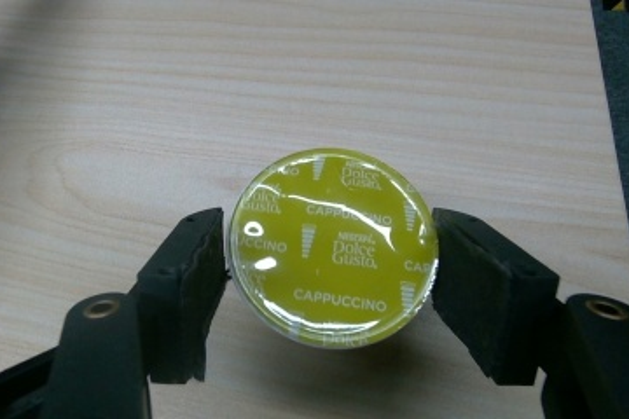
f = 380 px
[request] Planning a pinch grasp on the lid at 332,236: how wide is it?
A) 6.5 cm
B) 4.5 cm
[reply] B)
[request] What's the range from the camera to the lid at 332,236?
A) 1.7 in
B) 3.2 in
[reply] B)
